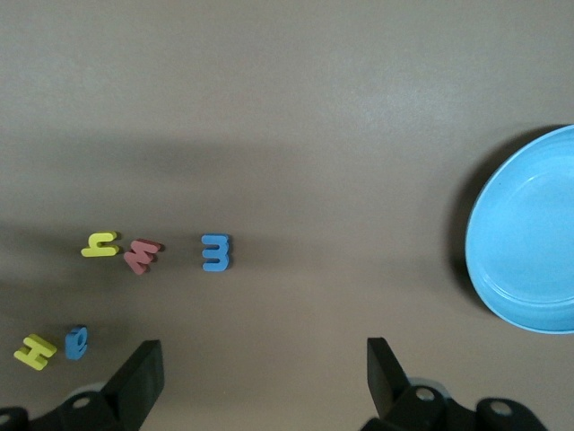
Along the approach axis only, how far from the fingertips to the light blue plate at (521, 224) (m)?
around 0.164 metres
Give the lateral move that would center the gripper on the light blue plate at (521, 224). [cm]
right: 23.2 centimetres
